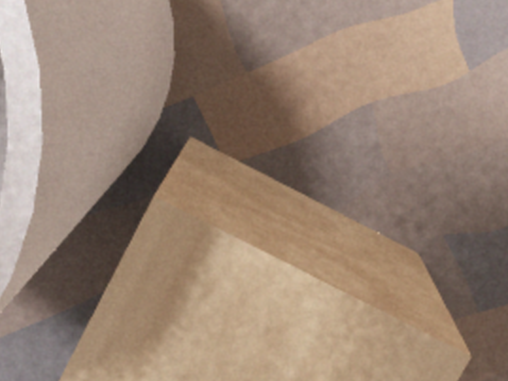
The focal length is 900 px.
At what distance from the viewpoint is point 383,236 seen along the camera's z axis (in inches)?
7.14

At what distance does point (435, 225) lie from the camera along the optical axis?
0.181 m

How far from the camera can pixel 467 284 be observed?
7.24 inches

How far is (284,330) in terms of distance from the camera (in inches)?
5.20
